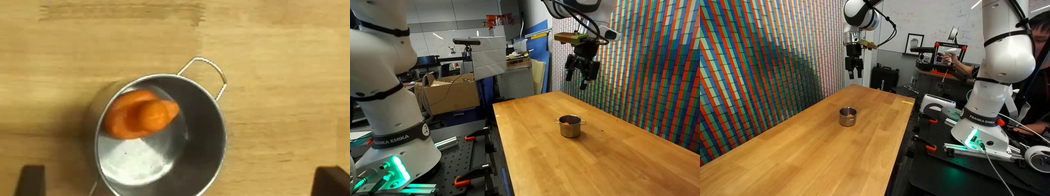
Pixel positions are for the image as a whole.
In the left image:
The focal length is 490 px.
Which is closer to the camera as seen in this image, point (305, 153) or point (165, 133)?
point (165, 133)

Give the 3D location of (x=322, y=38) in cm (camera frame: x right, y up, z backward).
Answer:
(12.2, 5.0, -45.5)

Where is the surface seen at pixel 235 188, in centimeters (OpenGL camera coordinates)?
(5.1, -7.8, -43.5)

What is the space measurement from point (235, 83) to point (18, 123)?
183 mm

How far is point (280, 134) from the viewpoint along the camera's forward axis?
44.7cm

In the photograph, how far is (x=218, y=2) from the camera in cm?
42.1

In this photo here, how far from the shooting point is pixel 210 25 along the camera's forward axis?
0.420m

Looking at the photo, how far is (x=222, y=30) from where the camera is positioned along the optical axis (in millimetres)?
423

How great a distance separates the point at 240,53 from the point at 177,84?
92mm

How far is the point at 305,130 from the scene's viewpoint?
0.455 meters

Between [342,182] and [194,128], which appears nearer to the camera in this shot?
[342,182]

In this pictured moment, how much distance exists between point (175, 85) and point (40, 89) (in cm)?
10.4

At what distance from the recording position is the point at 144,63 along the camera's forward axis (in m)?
0.402

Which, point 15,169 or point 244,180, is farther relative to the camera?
point 244,180

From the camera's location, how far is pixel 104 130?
0.386m

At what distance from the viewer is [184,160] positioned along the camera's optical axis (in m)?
0.406

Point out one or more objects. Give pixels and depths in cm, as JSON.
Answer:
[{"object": "cup", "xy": [201, 156], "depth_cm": 38.4}]
